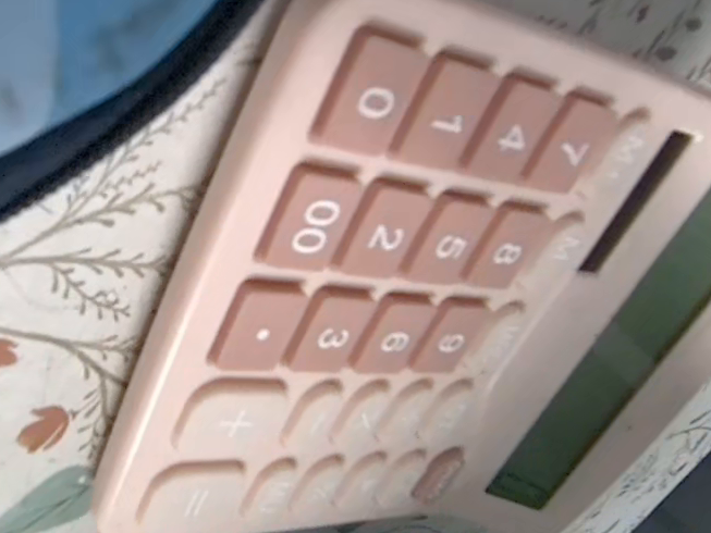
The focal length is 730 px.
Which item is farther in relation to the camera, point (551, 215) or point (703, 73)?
point (703, 73)

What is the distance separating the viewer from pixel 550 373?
0.196 metres

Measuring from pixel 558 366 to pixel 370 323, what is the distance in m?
0.064

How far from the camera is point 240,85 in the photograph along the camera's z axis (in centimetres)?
11.8

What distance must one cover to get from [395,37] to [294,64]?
0.017 metres

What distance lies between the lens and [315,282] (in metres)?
0.133

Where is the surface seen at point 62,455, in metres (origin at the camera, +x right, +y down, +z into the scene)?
(-0.058, 0.036, 0.139)

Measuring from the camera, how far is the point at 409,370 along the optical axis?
165 mm

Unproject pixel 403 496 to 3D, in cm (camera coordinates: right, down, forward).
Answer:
(0.9, 5.4, 19.6)

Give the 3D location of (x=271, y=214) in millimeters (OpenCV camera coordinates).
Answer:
(-14, -8, 120)

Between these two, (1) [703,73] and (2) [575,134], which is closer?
(2) [575,134]

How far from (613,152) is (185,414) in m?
0.093

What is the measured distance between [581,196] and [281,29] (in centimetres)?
7.5

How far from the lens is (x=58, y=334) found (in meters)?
0.120

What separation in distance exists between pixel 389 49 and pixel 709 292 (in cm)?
11.4

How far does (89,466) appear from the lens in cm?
14.7

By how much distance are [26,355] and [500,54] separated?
0.091 metres

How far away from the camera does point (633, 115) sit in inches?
6.15

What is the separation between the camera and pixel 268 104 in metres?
0.111

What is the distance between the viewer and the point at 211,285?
12.1cm
